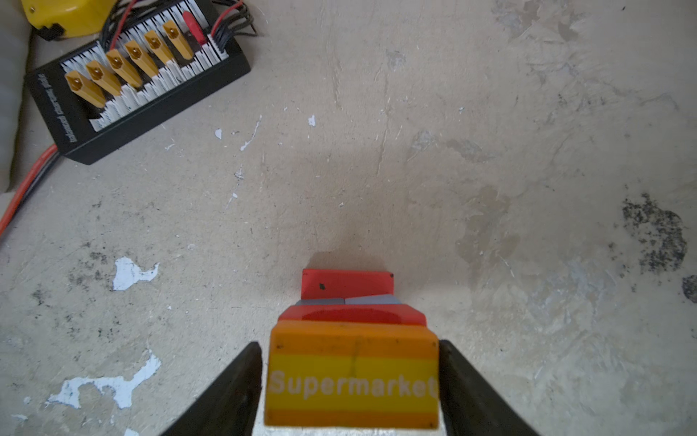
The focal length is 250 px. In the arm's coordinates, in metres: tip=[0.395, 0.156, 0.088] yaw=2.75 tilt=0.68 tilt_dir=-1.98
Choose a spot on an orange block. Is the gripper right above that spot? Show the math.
Orange block: at (352, 380)
Spot straight below the gripper: (344, 356)
Offset right in the picture ≈ 0.002 m
Offset up in the picture ≈ -0.003 m
Picture right, in the arm's axes = (cos(yaw), sin(yaw)) = (cos(2.75), sin(2.75)) = (-0.924, 0.382)
Picture up, in the arm's axes = (-sin(yaw), cos(yaw)) = (-0.382, -0.924)
Move = offset right × picture right + offset up × picture up = 0.002 × (-0.924, 0.382) + (-0.003) × (-0.382, -0.924) = (-0.001, 0.004) m
New position = tip + move = (0.395, 0.156) + (-0.001, 0.004) = (0.394, 0.160) m
Length of the move = √((-0.001)² + 0.004²) = 0.004 m
Lined up (within 0.02 m)? 0.004 < 0.02, so yes
